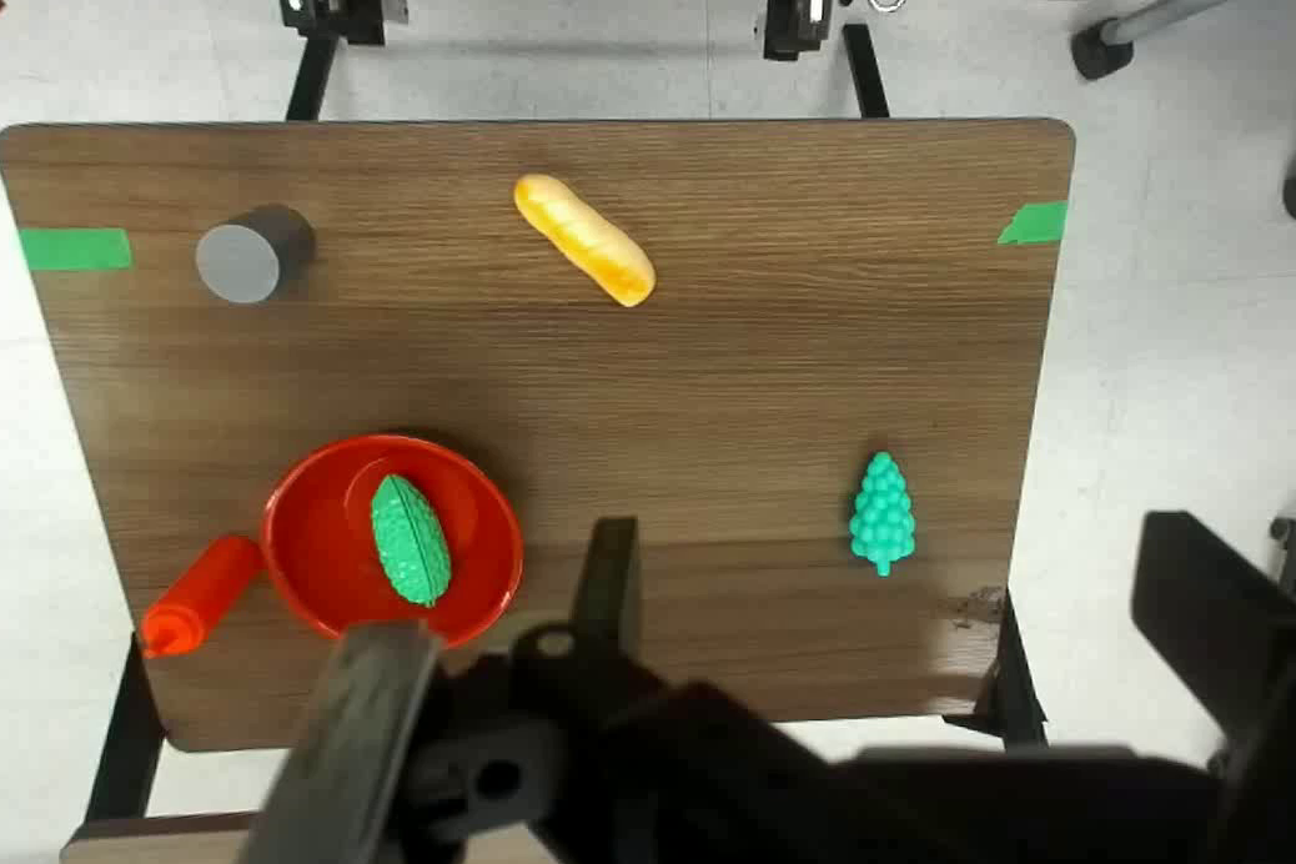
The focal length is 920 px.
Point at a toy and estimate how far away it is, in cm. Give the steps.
Position in the image: (880, 522)
Edges: (882, 452), (882, 576)
Size in the image = 576 - 452 = 124 px
Actual size ≈ 8.6 cm
Depth = focal length × actual size / size in the image = 920 × 8.6 / 124 = 63.8 cm
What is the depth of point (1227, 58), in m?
1.241
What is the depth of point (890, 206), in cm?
56.3
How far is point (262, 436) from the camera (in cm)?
59.1
